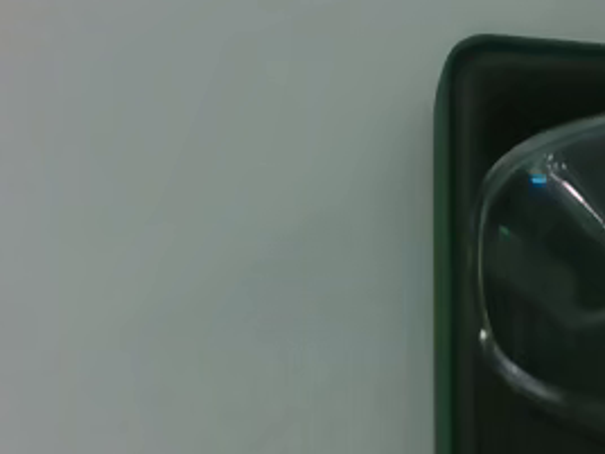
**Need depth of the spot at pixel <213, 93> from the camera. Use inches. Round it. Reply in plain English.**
Roughly 10in.

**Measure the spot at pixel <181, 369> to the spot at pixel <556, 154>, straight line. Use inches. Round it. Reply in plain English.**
roughly 3in

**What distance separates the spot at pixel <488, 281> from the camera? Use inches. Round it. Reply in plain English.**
9in or so.

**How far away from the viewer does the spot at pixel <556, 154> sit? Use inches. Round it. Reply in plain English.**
10in.

